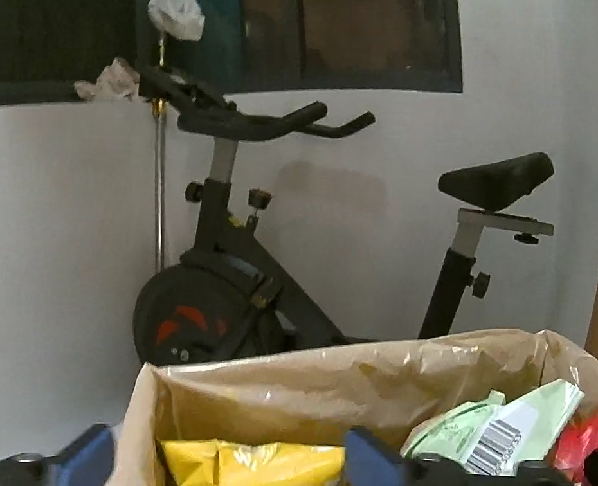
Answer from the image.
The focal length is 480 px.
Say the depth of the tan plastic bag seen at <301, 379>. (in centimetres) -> 29.5 centimetres
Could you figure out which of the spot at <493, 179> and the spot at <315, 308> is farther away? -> The spot at <315, 308>
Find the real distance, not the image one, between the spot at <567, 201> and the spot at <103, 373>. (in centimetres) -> 130.3 centimetres
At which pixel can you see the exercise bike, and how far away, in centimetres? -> <270, 283>, 110.3 centimetres
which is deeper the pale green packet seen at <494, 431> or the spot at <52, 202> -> The spot at <52, 202>
